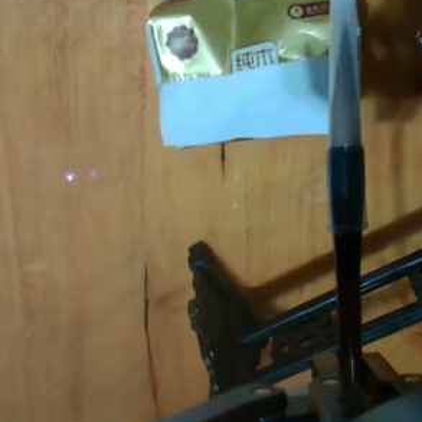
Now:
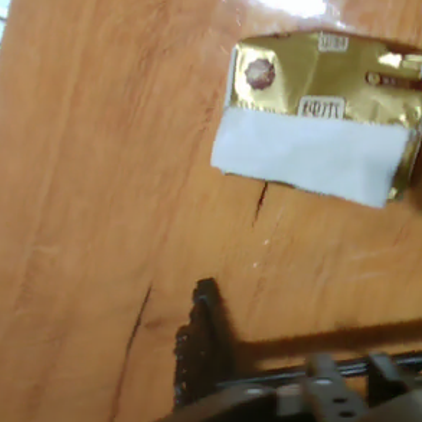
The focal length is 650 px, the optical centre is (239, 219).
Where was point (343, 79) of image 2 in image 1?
[267, 22]
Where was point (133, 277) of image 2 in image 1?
[126, 264]
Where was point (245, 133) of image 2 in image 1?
[187, 104]
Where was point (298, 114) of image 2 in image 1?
[234, 71]
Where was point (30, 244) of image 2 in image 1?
[16, 266]
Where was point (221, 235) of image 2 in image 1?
[196, 200]
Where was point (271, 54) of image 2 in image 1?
[186, 18]
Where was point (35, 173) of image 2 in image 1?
out of view
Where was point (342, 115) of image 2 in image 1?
[277, 59]
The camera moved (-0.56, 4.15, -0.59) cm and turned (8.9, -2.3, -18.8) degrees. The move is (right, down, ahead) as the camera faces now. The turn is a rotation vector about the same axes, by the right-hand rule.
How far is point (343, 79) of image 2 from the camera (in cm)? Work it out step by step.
In image 1: (267, 22)
Lens distortion: small
Corrected for the turn = (267, 22) rotated by (-8.9, 2.3, 18.8) degrees = (336, 149)
Disparity in y = 149 - 79 = 70 px
Pixels from centre = 149 - 219 = -70 px
Depth = (focal length * move down - pixels from centre * move ahead) / disparity = (650 * 4.15 - (-70) * (-0.59)) / 70 = (2697.5 - 41.3) / 70 = 2656.2 / 70 = 37.9 cm
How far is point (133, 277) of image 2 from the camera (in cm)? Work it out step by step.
In image 1: (126, 264)
Lens distortion: small
Corrected for the turn = (126, 264) rotated by (-8.9, 2.3, 18.8) degrees = (125, 329)
Disparity in y = 329 - 277 = 52 px
Pixels from centre = 329 - 219 = 110 px
Depth = (focal length * move down - pixels from centre * move ahead) / disparity = (650 * 4.15 - 110 * (-0.59)) / 52 = (2697.5 - (-64.9)) / 52 = 2762.4 / 52 = 53.1 cm
